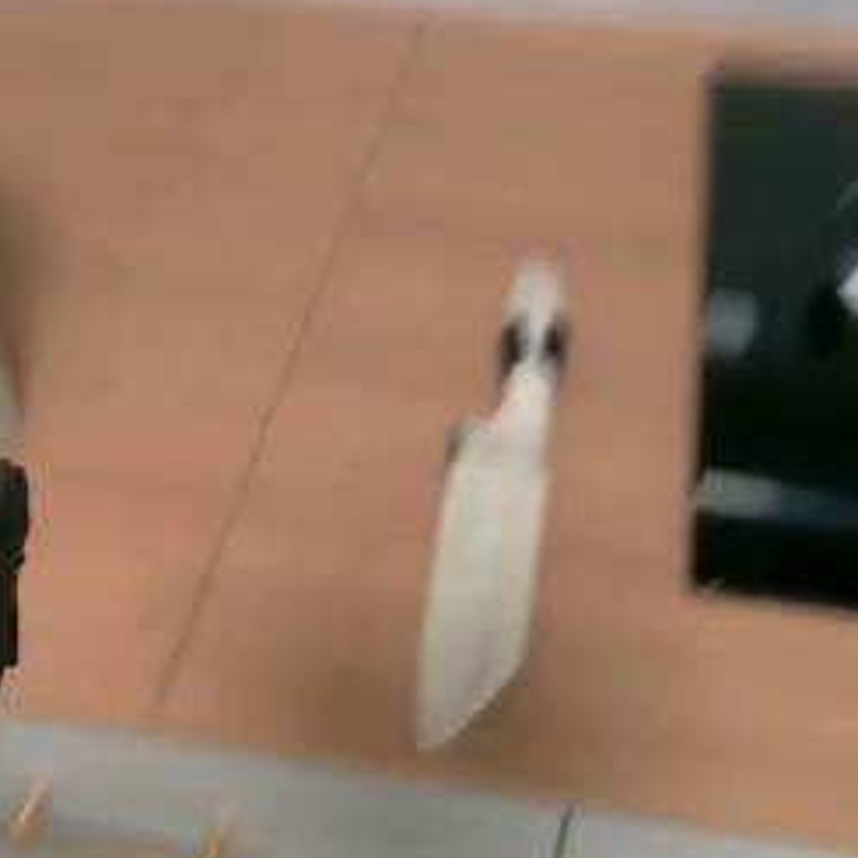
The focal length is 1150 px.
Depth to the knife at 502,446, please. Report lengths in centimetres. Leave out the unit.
49.4
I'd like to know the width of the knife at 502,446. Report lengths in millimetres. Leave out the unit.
44
